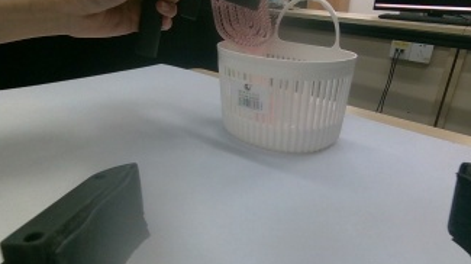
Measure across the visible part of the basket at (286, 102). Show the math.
Actual size: about 14.4 cm
Edges: (219, 73), (352, 73)
Apparent size = 352 - 219 = 133 px
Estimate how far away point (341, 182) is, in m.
0.299
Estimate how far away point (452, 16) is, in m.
1.546
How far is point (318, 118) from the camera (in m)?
0.327
